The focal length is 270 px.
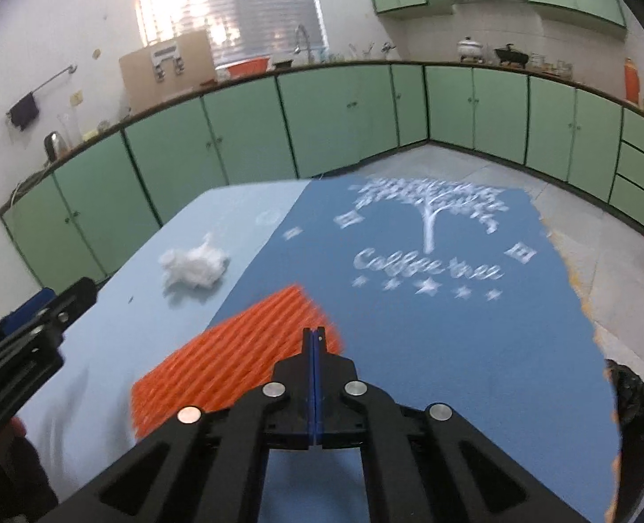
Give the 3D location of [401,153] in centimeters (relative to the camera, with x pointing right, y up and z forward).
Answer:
(65.0, 87.9, 204.3)

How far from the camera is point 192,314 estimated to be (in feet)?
0.735

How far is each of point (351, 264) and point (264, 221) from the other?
0.147m

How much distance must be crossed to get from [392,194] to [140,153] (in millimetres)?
1326

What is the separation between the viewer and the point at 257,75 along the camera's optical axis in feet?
3.983

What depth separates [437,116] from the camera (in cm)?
198.4

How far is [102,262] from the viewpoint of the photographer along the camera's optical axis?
45.97 inches

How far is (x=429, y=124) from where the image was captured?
2102mm

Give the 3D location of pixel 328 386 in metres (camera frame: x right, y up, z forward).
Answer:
(0.002, -0.042, 0.085)

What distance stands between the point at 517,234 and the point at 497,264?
6.4 centimetres

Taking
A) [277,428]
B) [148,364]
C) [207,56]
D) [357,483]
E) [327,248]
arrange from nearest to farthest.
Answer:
[277,428] < [357,483] < [148,364] < [327,248] < [207,56]

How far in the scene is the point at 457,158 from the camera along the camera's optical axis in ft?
6.064

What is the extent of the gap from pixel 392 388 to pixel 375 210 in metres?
0.214

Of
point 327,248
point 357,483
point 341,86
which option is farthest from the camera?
point 341,86

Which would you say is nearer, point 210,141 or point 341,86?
point 210,141

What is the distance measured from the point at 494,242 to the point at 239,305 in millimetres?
250

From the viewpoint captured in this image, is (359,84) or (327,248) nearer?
(327,248)

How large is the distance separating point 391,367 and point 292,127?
160.1 centimetres

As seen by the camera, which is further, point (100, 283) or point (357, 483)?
point (100, 283)

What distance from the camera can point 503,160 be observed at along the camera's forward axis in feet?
5.472

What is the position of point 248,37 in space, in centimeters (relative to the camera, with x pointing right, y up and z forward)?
(-52.7, 168.3, 146.8)

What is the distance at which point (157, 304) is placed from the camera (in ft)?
0.799

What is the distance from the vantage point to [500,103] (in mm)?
1428
